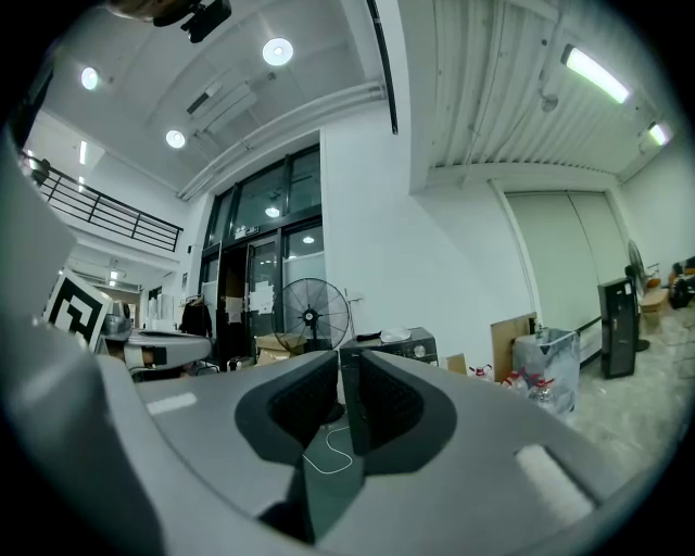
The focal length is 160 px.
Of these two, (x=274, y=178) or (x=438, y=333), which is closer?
(x=438, y=333)

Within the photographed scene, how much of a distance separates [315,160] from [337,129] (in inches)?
29.27

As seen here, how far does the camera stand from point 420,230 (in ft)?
5.633

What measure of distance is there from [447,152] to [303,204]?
2341 mm

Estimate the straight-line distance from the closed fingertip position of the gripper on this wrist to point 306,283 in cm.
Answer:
160.2

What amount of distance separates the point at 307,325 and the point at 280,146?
11.680ft

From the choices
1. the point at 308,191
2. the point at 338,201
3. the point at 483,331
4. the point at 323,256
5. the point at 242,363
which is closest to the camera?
the point at 483,331

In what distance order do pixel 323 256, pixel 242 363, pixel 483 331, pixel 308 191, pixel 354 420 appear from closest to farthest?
1. pixel 354 420
2. pixel 483 331
3. pixel 242 363
4. pixel 323 256
5. pixel 308 191

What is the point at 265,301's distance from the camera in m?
2.512

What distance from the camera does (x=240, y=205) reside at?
11.102ft

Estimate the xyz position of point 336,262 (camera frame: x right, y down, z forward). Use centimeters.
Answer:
(-13.1, -12.1, 193.8)

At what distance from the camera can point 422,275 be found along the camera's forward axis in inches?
63.94

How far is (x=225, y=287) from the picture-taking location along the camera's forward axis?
301.7cm

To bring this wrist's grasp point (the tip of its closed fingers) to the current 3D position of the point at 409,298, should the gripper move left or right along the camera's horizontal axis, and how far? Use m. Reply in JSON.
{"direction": "right", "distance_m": 0.653}

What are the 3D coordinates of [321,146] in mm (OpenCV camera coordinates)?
(-446, -2245, 2481)

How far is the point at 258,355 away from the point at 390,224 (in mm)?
2312

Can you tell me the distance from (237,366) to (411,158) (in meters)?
2.876

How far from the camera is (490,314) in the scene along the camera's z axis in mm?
1337

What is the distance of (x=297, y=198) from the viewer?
2.868 metres

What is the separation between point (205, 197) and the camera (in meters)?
3.500

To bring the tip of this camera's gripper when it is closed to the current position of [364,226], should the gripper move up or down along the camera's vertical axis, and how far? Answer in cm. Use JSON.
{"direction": "up", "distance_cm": 60.5}

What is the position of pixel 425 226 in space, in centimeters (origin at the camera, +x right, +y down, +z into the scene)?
(87.6, -51.8, 171.2)

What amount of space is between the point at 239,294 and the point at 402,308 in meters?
3.107

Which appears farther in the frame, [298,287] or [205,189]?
[205,189]

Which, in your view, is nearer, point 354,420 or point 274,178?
point 354,420

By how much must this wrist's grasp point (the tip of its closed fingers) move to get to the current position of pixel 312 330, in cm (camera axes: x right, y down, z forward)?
(-35.1, 54.4, 150.3)

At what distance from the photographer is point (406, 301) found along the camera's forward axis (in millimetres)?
1624
